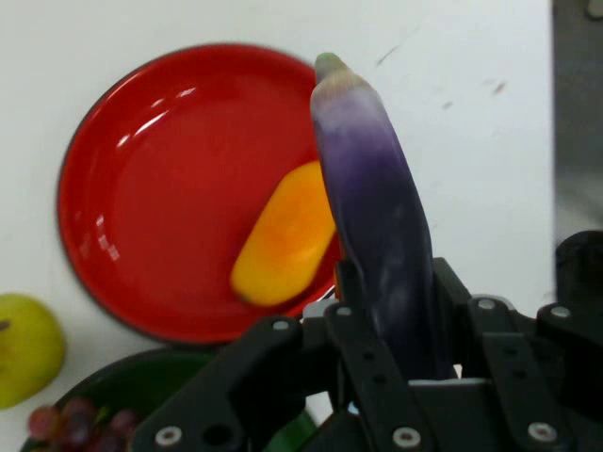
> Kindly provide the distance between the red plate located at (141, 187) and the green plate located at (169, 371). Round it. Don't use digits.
Fifteen centimetres.
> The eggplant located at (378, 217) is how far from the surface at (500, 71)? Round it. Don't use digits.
Thirty-eight centimetres.
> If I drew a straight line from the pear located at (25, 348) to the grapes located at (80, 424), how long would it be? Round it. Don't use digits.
Seven centimetres.
